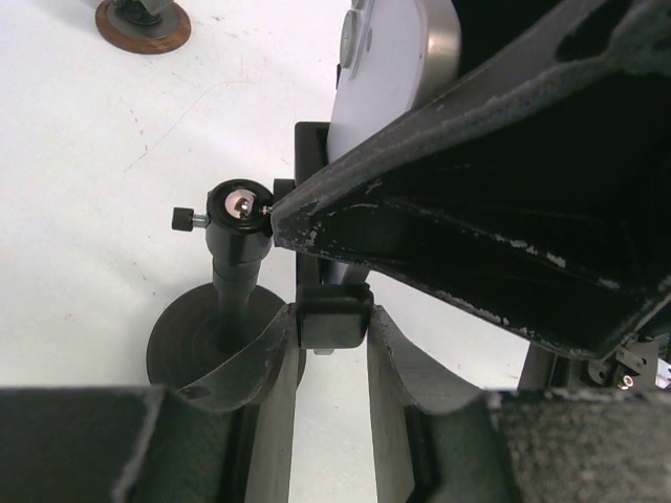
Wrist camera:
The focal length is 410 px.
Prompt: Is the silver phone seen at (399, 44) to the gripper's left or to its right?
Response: right

